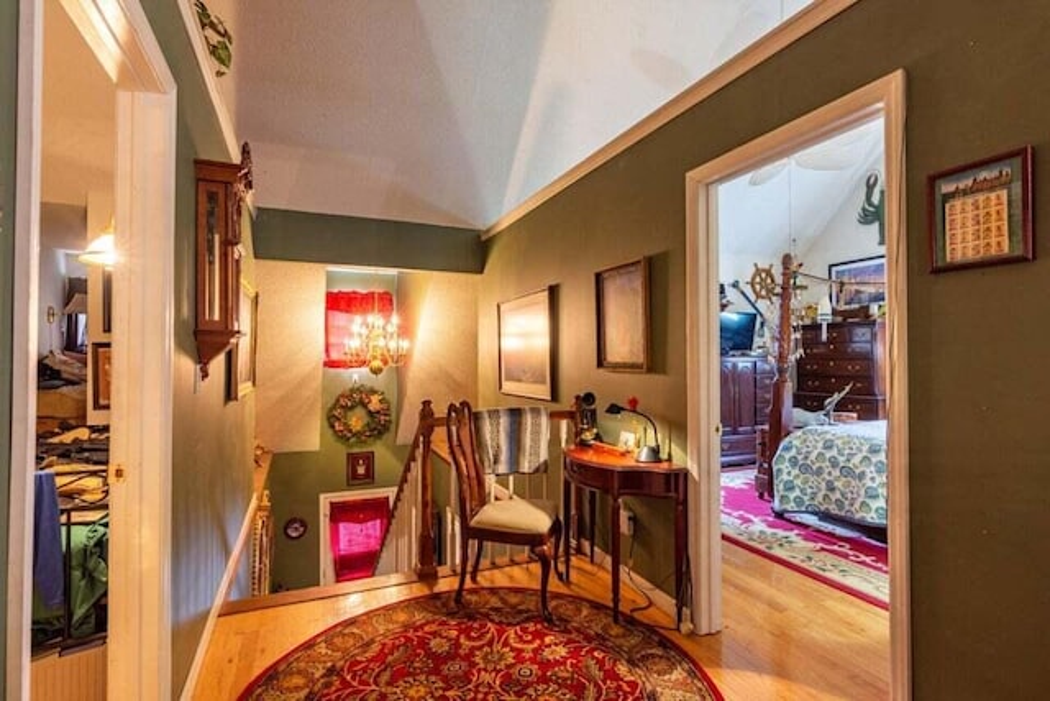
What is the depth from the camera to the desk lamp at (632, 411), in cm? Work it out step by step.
Edge pixels: (617, 403), (658, 462)
Physical size across the line of sight ≈ 35.3 cm
Size in the image = √((658 - 617)² + (462 - 403)²) = 72 px
Focal length ≈ 530 px
Distance = focal length · physical size / size in the image = 530 · 35.3 / 72 = 259.8 cm
